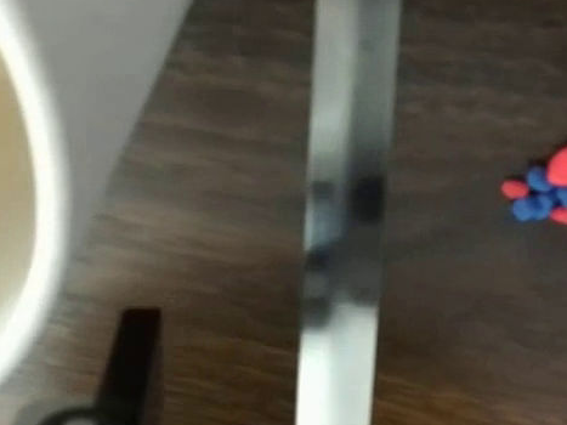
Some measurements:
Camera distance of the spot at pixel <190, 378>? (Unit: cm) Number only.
22.0
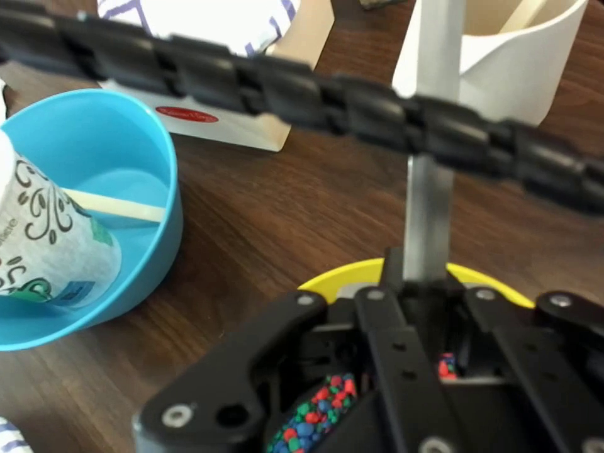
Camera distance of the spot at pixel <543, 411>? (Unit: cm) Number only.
7.8
